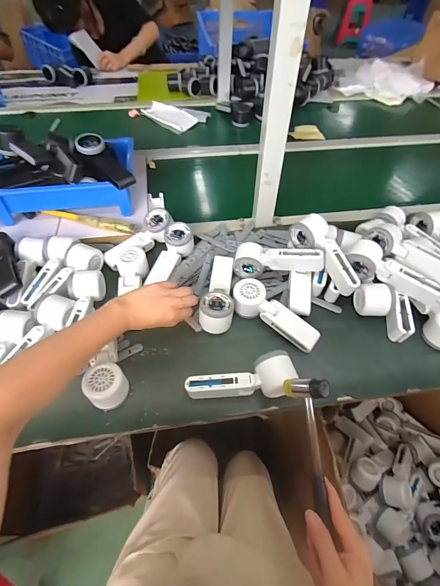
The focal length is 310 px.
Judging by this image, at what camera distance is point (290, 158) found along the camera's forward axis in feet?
8.33

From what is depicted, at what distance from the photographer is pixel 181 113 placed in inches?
41.88

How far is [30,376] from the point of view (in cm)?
34.9

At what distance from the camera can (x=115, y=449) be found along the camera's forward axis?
107.5cm

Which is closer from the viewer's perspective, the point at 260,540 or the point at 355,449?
the point at 260,540

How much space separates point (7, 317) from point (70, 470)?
761 mm

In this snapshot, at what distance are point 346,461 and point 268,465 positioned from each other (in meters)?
0.21

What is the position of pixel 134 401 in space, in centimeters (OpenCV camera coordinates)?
(-13.4, 17.0, 48.4)

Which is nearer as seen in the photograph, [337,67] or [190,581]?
[190,581]

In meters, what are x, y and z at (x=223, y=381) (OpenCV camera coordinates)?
(0.005, 0.134, 0.470)

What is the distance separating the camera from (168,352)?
20.77 inches

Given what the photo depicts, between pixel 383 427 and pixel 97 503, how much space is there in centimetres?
92.2

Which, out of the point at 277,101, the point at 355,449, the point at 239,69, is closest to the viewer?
the point at 277,101

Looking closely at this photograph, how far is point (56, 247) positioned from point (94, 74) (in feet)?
3.88

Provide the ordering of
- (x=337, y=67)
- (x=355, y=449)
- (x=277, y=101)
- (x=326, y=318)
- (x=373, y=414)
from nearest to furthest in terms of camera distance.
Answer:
(x=277, y=101) → (x=326, y=318) → (x=355, y=449) → (x=373, y=414) → (x=337, y=67)

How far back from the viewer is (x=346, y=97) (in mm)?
1240

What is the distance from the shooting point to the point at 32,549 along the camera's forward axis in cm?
90.0

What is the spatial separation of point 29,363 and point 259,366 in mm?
305

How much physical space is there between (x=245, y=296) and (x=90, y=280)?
28.5 cm

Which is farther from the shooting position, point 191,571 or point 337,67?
point 337,67

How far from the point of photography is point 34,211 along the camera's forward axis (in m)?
0.71

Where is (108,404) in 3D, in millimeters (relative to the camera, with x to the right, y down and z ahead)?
(-167, 166, 461)

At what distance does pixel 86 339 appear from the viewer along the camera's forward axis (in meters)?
0.41
